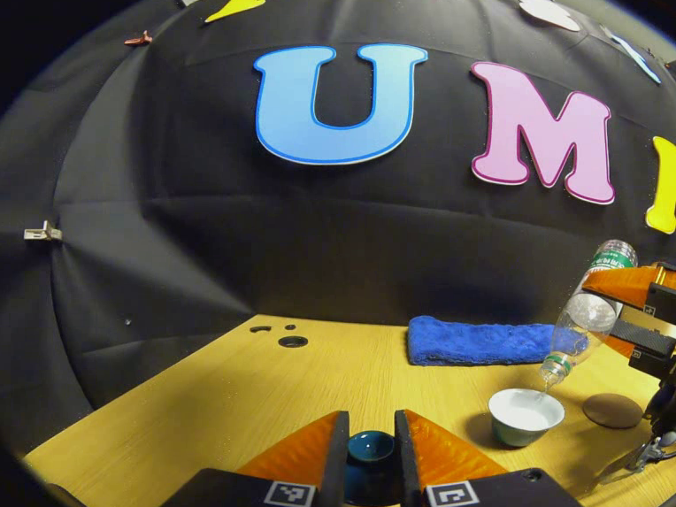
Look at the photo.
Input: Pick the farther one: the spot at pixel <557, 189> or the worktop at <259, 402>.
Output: spot at pixel <557, 189>
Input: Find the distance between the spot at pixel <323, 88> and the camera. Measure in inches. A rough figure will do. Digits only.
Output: 17
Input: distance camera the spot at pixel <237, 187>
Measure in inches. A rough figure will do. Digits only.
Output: 20
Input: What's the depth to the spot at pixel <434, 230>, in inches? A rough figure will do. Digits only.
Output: 18
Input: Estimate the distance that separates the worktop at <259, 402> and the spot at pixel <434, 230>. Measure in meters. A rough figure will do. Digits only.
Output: 0.41
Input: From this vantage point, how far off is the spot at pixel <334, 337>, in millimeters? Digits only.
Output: 513
